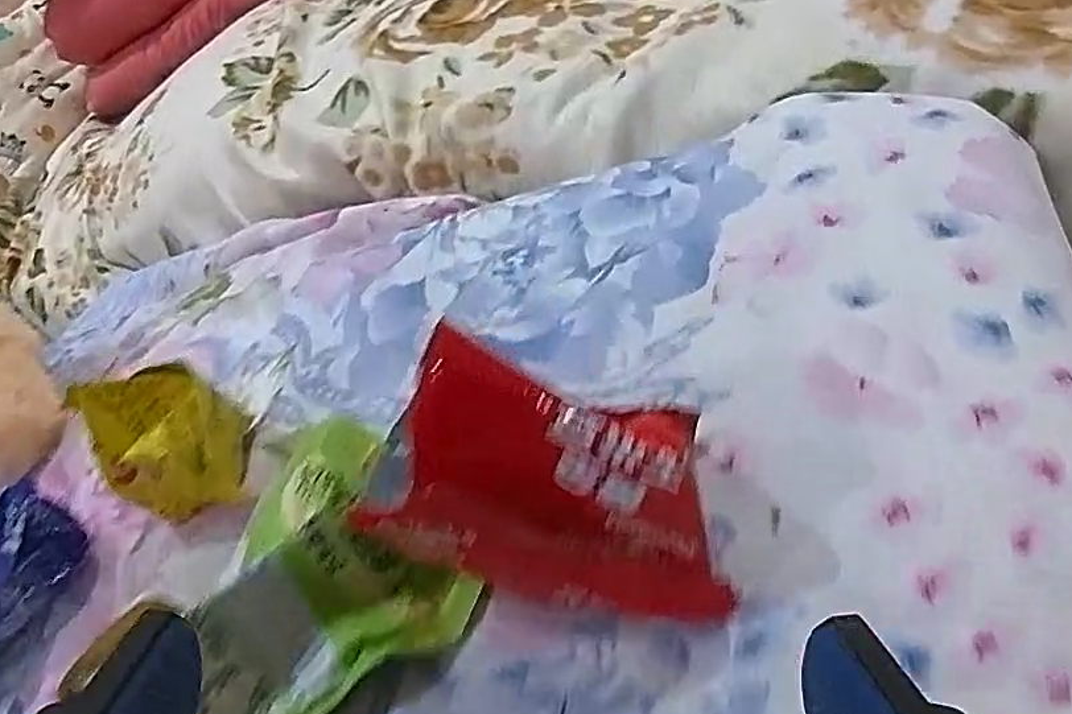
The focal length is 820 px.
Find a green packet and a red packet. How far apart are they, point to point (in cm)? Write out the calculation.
Green packet: pixel (320, 605), depth ≈ 19.6 cm
Red packet: pixel (518, 486), depth ≈ 15.3 cm
Gap in the image plane ≈ 6.0 cm
Depth gap = 19.6 - 15.3 = 4.3 cm
Straight-line distance = sqrt(gap in the image plane^2 + depth gap^2) = sqrt(6.0^2 + 4.3^2) = 7.4 cm
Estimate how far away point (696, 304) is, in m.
0.23
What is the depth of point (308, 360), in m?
0.31
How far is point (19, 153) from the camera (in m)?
0.99
